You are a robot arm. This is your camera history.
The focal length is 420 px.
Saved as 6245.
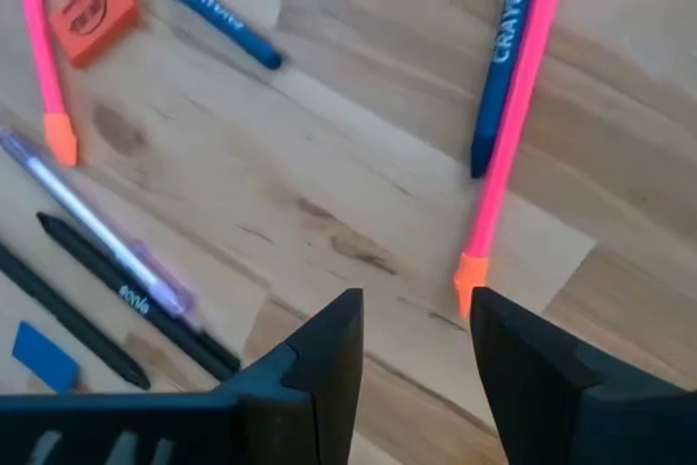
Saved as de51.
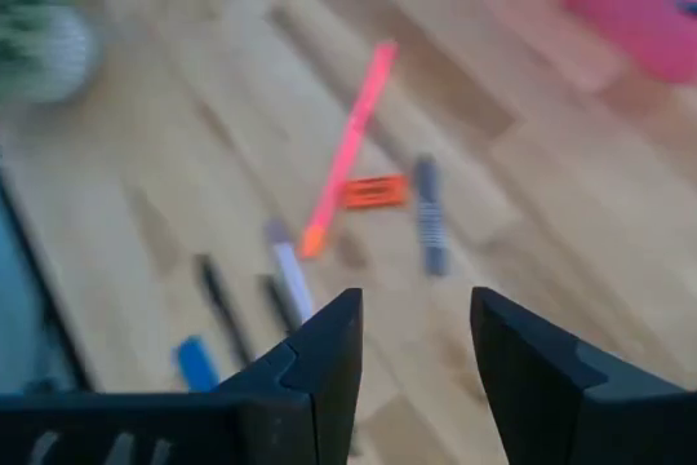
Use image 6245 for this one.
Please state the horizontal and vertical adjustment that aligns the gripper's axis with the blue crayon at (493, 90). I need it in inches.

Right by 1.1 inches; up by 2.0 inches

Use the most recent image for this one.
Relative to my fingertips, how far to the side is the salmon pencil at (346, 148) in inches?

Left by 1.5 inches

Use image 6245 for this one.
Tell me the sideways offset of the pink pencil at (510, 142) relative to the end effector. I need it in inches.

Right by 1.3 inches

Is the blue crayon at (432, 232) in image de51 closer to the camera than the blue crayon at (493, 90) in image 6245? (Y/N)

N

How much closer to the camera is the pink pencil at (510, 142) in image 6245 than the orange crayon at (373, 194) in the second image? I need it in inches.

6.5 inches

